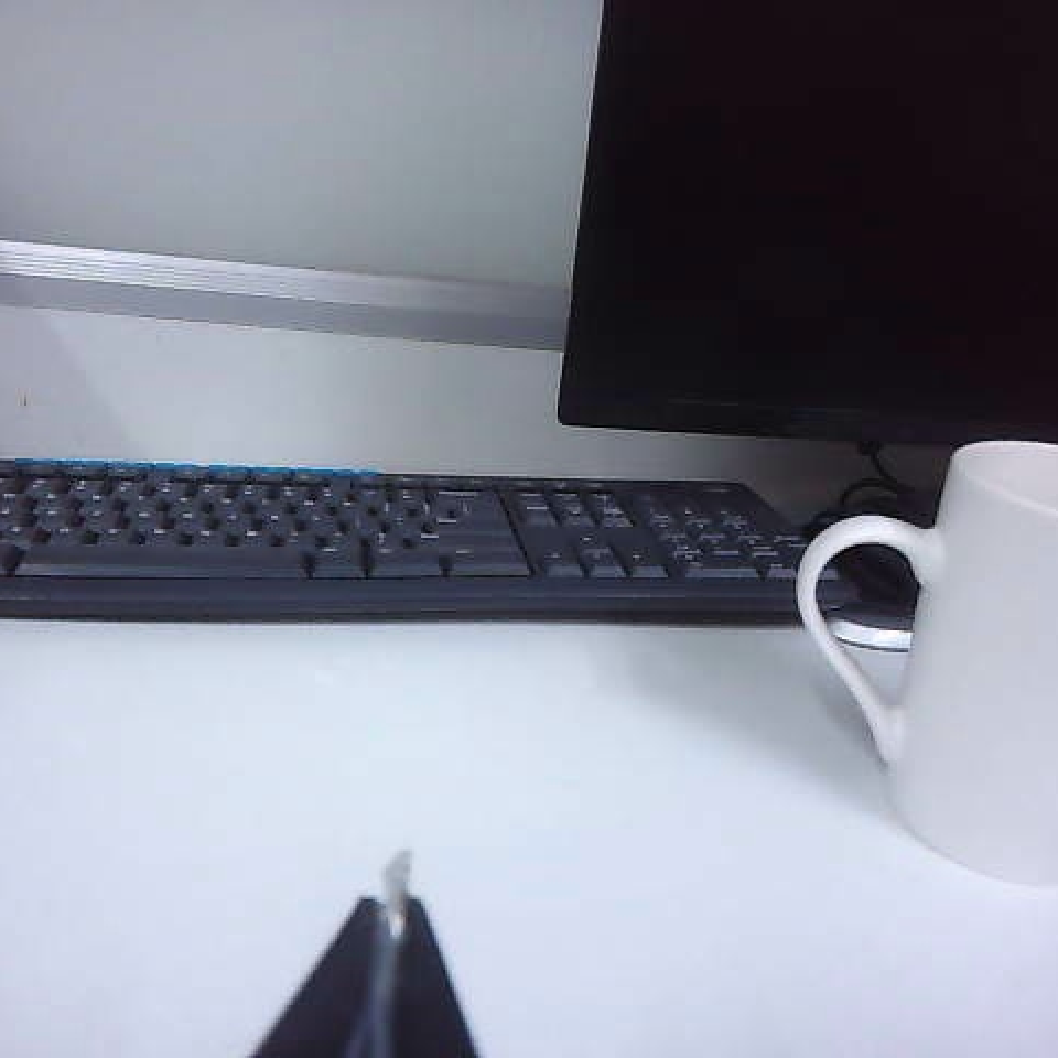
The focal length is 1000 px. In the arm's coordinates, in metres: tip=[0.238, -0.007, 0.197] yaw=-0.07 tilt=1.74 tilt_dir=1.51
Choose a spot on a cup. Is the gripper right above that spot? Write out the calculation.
Cup: at (1052, 664)
Where the gripper would land: below the picture
Gap right in the picture ≈ 0.174 m
Gap up in the picture ≈ 0.182 m
Picture right, in the arm's axes = (cos(yaw), sin(yaw)) = (cos(-0.07), sin(-0.07)) = (0.998, -0.070)
Picture up, in the arm's axes = (-sin(yaw), cos(yaw)) = (0.070, 0.998)
Move = gap right × picture right + gap up × picture up = 0.174 × (0.998, -0.070) + 0.182 × (0.070, 0.998) = (0.186, 0.169) m
Goal = tip + move = (0.238, -0.007) + (0.186, 0.169) = (0.424, 0.162) m
Distance to move = √(0.186² + 0.169²) = 0.251 m
Lined up (within 0.02 m)? 0.251 ≥ 0.02, so no
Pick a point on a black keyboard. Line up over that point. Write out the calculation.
Black keyboard: at (300, 532)
Where the gripper would land: below the picture
Gap right in the picture ≈ -0.069 m
Gap up in the picture ≈ 0.348 m
Picture right, in the arm's axes = (cos(yaw), sin(yaw)) = (cos(-0.07), sin(-0.07)) = (0.998, -0.070)
Picture up, in the arm's axes = (-sin(yaw), cos(yaw)) = (0.070, 0.998)
Move = gap right × picture right + gap up × picture up = -0.069 × (0.998, -0.070) + 0.348 × (0.070, 0.998) = (-0.045, 0.352) m
Goal = tip + move = (0.238, -0.007) + (-0.045, 0.352) = (0.193, 0.345) m
Distance to move = √((-0.045)² + 0.352²) = 0.355 m
Lined up already (within 0.02 m)? 0.355 ≥ 0.02, so no
